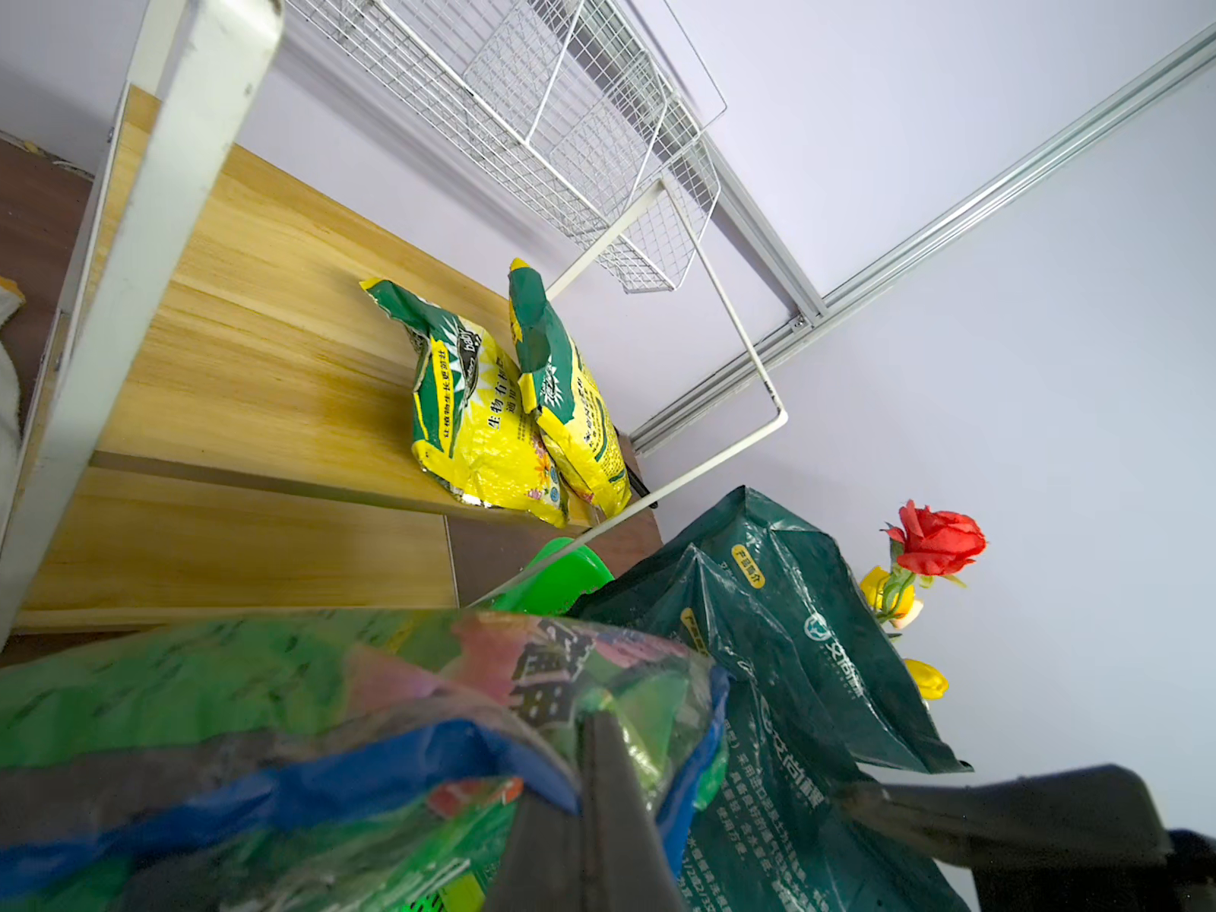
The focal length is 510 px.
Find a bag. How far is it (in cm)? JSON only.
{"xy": [557, 384], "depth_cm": 28.6}
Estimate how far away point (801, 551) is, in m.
0.323
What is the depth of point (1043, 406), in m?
0.659
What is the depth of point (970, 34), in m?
0.550
